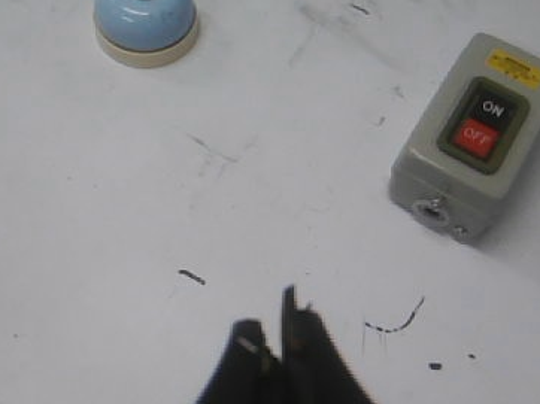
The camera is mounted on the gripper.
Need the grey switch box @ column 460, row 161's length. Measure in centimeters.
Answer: Approx. 10.7 cm.
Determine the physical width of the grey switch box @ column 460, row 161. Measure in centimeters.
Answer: Approx. 5.5 cm.
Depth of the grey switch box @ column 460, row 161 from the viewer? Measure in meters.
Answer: Approx. 0.363 m.
